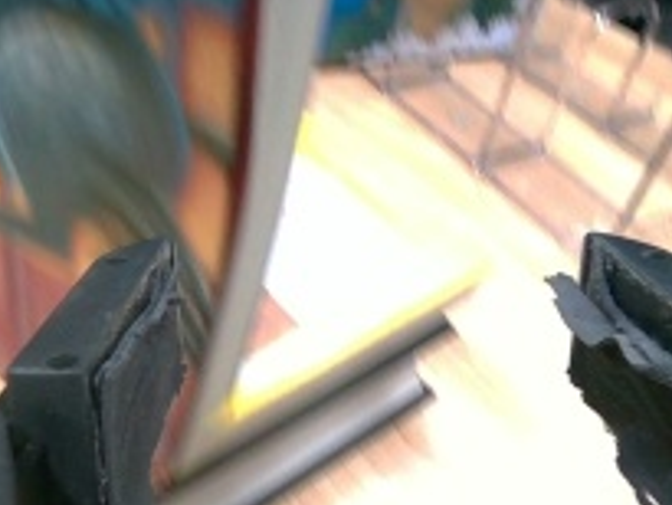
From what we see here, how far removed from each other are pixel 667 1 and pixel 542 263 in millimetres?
169

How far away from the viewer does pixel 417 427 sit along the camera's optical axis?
0.24m

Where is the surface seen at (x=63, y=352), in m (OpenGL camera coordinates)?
(-0.027, -0.010, -0.070)

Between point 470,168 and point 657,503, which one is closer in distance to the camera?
point 657,503

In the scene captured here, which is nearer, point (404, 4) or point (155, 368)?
point (155, 368)

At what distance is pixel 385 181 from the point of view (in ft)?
1.12

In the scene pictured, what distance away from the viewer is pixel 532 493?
23.1 cm

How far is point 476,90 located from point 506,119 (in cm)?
8.2

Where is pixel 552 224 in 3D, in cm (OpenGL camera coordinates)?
(10.0, 1.3, -33.4)

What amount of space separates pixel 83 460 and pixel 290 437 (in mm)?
147

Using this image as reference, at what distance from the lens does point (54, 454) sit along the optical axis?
6.8 centimetres

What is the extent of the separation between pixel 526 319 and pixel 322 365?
0.448ft

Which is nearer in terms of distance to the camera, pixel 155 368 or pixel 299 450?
pixel 155 368

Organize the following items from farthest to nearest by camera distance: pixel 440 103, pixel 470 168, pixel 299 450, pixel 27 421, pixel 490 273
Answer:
1. pixel 440 103
2. pixel 470 168
3. pixel 490 273
4. pixel 299 450
5. pixel 27 421

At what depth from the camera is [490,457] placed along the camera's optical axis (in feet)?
0.78

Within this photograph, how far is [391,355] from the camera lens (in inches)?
8.32

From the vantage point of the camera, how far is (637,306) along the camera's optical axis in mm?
87

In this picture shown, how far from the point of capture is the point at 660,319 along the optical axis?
8.2 centimetres

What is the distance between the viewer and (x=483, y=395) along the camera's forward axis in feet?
0.84

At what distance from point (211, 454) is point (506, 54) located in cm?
36.1

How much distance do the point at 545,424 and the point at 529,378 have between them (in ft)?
0.07

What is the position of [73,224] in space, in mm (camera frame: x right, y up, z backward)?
(-57, 6, -152)

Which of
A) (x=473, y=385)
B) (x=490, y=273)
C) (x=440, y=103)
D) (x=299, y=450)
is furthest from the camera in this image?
(x=440, y=103)
